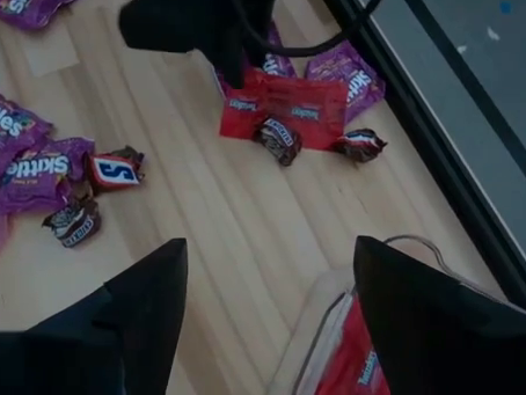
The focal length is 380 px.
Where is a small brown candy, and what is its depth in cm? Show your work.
Location: (276, 136)
Opposite edges: (262, 123), (296, 154)
Size in pixels = √((296 - 262)² + (154 - 123)²) = 46 px
True size ≈ 4.0 cm
Depth = focal length × true size / size in pixels = 380 × 4.0 / 46 = 33.0 cm
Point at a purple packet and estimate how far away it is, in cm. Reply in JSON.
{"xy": [23, 0], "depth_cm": 34.1}
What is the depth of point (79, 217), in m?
0.28
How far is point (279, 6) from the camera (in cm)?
38.2
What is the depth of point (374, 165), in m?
0.34
